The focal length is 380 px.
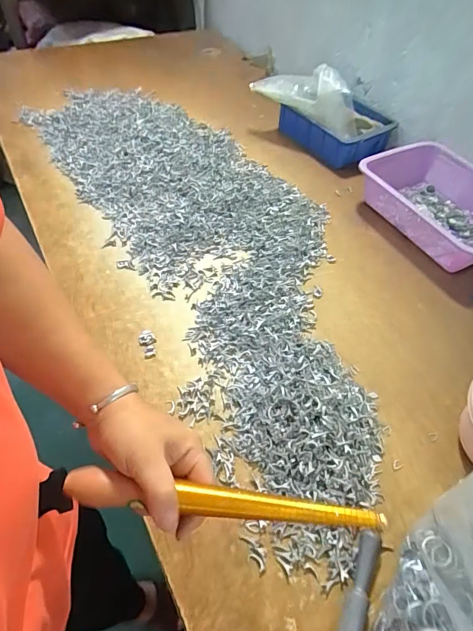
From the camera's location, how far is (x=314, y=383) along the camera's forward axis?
1.625 ft

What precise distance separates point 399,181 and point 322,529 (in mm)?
711

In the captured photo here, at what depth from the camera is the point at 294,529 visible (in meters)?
0.426

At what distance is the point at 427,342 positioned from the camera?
1.933ft

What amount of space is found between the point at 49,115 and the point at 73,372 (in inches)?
39.76

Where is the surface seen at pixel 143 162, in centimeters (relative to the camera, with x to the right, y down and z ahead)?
(-21.0, -34.6, 86.8)

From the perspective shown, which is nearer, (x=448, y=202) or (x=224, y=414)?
(x=224, y=414)

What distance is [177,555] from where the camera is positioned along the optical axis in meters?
0.408

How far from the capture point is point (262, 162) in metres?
0.879

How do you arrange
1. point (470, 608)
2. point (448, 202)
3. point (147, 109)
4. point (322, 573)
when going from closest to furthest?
point (470, 608) → point (322, 573) → point (448, 202) → point (147, 109)

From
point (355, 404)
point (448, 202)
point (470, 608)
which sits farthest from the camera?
point (448, 202)

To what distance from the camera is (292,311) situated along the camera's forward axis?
0.613 meters

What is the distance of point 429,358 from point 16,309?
0.541 metres

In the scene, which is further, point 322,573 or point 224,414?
point 224,414

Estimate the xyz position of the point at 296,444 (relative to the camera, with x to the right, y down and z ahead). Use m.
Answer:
(0.072, 0.154, 0.459)

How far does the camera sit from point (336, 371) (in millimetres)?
535

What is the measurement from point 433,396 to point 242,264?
0.362m

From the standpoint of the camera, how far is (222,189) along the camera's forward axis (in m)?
0.799

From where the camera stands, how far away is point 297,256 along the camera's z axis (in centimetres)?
68.3

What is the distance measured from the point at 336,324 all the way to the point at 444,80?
21.50 inches

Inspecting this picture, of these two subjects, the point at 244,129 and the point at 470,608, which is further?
the point at 244,129

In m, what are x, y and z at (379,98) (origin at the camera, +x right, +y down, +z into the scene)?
(0.328, -0.498, 0.881)

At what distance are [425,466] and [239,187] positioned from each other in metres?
0.601
